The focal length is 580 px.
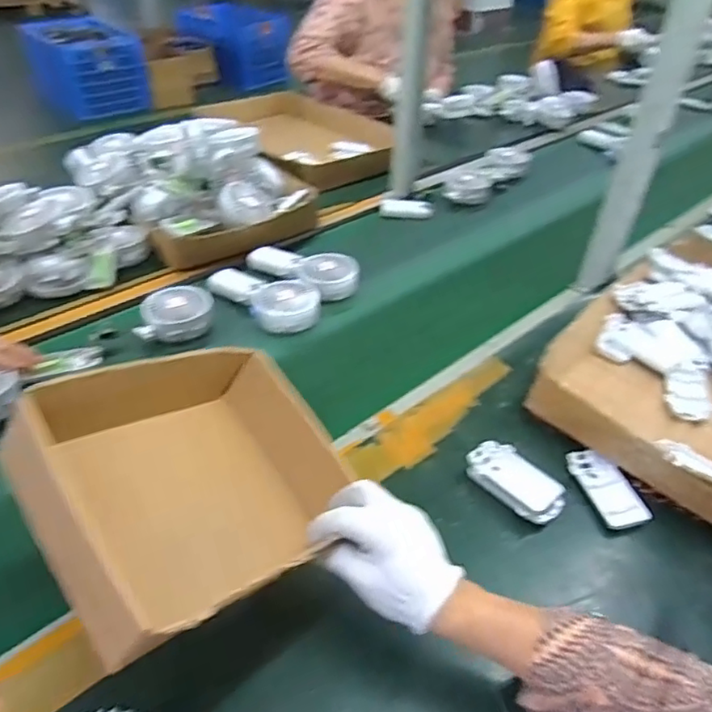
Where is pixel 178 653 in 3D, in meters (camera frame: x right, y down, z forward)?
(-0.144, 0.241, 0.472)

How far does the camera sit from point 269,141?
152.9 centimetres

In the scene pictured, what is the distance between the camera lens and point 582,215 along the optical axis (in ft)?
3.66

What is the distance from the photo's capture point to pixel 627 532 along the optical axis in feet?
1.95

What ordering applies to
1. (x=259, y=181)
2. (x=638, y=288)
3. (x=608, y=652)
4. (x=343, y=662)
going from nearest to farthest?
(x=608, y=652)
(x=343, y=662)
(x=638, y=288)
(x=259, y=181)

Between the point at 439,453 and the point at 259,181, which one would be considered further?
the point at 259,181

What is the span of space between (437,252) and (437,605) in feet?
2.88

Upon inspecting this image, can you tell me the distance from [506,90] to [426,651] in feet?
4.98

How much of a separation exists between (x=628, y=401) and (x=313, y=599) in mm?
468

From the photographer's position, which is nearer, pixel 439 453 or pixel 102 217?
pixel 439 453

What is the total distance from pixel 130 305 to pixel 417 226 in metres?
0.59

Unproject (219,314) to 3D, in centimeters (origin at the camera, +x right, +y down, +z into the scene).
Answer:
(-19.9, -6.0, 85.2)

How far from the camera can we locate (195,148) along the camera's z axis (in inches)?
36.46

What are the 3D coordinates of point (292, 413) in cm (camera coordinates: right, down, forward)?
(-5.6, 5.0, 51.0)

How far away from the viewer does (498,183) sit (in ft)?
3.91

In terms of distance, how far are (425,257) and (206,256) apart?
444 mm

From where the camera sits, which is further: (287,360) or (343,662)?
(287,360)

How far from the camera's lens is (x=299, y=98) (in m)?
1.49

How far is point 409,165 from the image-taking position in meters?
1.13

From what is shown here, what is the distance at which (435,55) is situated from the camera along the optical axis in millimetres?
1667

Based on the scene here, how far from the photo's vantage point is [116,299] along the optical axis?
82.5 centimetres

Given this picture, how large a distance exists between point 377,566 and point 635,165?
0.69 metres

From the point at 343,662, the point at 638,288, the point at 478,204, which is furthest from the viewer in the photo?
the point at 478,204
